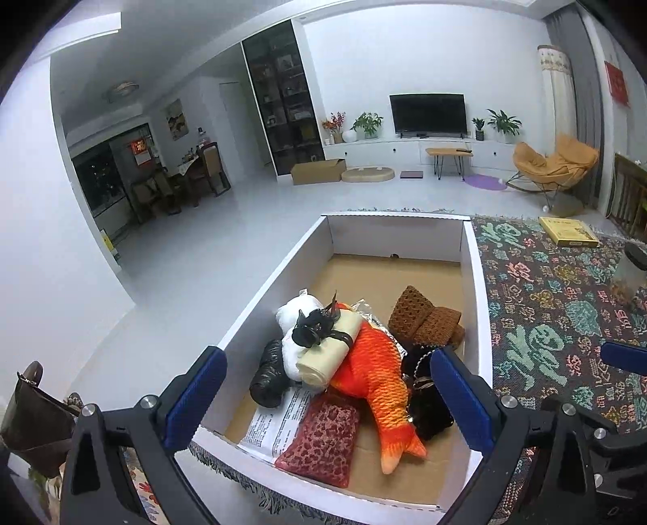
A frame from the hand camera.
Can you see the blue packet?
No.
From where this photo was taken, how far away is the white cardboard box located at (x=473, y=283)?
Approximately 0.3 metres.
At what distance from the camera does the point at (x=184, y=172) appear?
The point at (x=184, y=172) sits about 3.2 metres away.
How far does the red spotted pouch lie from the point of view of this shot?
It's roughly 0.2 metres from the lens.
